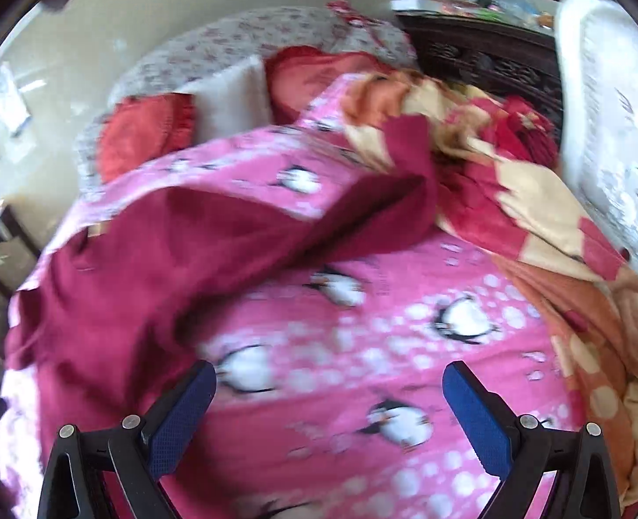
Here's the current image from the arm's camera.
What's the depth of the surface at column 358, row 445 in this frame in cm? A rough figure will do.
15 centimeters
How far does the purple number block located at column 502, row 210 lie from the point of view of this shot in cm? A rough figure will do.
No purple number block in view, so I can't say.
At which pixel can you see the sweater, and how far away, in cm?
column 157, row 256, 24 centimeters
